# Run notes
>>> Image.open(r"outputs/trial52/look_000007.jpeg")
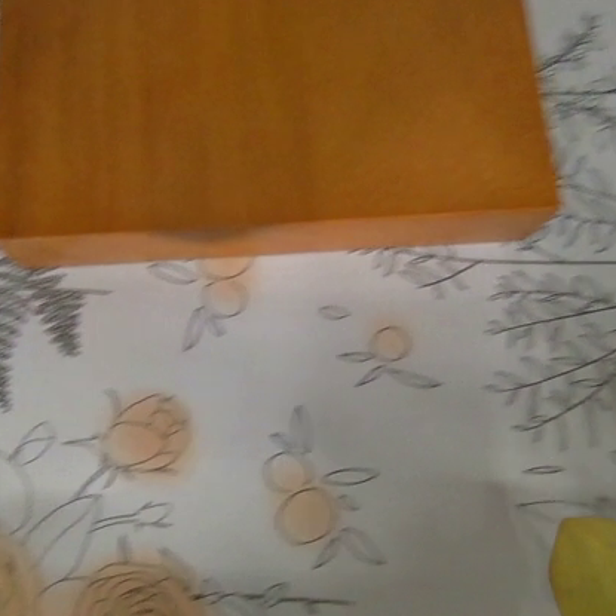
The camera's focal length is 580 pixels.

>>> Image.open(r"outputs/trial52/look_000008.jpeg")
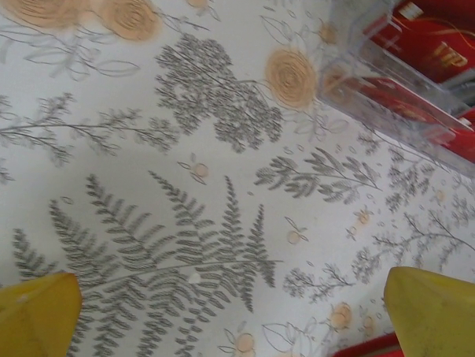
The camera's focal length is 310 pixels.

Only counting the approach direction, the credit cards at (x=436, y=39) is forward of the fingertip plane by 14.9 cm.
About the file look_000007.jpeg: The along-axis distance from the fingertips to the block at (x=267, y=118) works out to 6.3 cm.
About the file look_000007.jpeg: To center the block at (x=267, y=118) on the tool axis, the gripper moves 0.1 cm to the right and 6.1 cm up.
